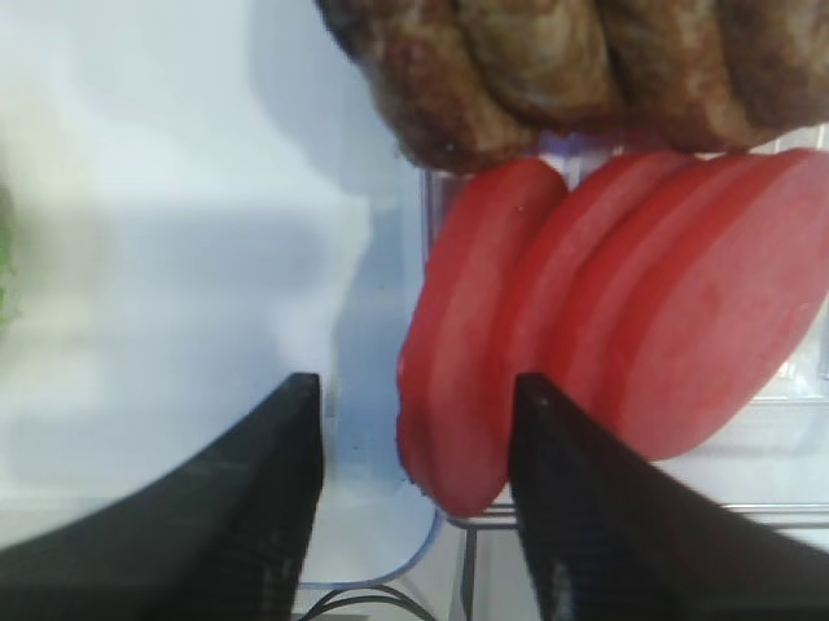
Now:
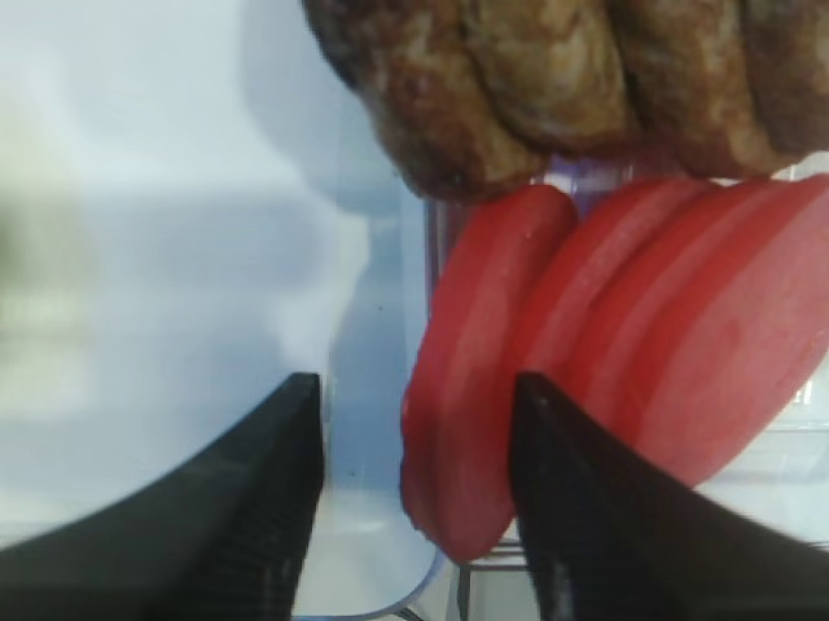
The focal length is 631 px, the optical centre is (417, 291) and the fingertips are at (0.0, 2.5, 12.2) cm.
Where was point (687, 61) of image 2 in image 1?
[665, 36]
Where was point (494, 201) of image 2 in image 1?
[485, 171]
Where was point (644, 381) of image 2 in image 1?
[627, 345]
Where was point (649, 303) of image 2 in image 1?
[632, 269]
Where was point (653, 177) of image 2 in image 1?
[638, 152]
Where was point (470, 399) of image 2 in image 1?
[462, 359]
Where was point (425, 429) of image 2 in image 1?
[420, 385]
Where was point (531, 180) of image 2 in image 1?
[521, 153]
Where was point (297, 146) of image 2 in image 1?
[302, 130]
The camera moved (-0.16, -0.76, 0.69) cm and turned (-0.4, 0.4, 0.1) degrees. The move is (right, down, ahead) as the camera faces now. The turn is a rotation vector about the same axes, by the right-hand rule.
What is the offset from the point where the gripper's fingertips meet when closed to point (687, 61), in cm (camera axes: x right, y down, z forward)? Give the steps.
Same point in image 1: (665, 36)
Lens distortion: small
Without the rotation = (665, 36) rotated by (0.4, -0.4, -0.1) degrees = (660, 31)
Shift in y = 31 - 61 = -30 px
Pixels from centre = 31 - 291 = -260 px
Depth = (focal length * move down - pixels from centre * move ahead) / shift = (631 * (-0.76) - (-260) * 0.69) / (-30) = (-479.56 - (-179.4)) / (-30) = -300.16 / (-30) = 10.0 cm
Right of the camera = (x - centre x) * depth / focal length = (687 - 417) * 10.0 / 631 = 4.3 cm
Down from the camera = (y - centre y) * depth / focal length = (61 - 291) * 10.0 / 631 = -3.6 cm
Offset = (right, down, depth) - fingertips = (4.3, -3.6, 10.0) - (0.0, 2.5, 12.2) = (4.3, -6.1, -2.2) cm
Between the fingers? no
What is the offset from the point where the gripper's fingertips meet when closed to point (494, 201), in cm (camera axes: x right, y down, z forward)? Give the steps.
Same point in image 1: (485, 171)
Lens distortion: small
Without the rotation = (485, 171) rotated by (0.4, -0.4, -0.1) degrees = (480, 166)
Shift in y = 166 - 201 = -35 px
Pixels from centre = 166 - 291 = -125 px
Depth = (focal length * move down - pixels from centre * move ahead) / shift = (631 * (-0.76) - (-125) * 0.69) / (-35) = (-479.56 - (-86.25)) / (-35) = -393.31 / (-35) = 11.2 cm
Right of the camera = (x - centre x) * depth / focal length = (494 - 417) * 11.2 / 631 = 1.4 cm
Down from the camera = (y - centre y) * depth / focal length = (201 - 291) * 11.2 / 631 = -1.6 cm
Offset = (right, down, depth) - fingertips = (1.4, -1.6, 11.2) - (0.0, 2.5, 12.2) = (1.4, -4.1, -1.0) cm
Between the fingers? no
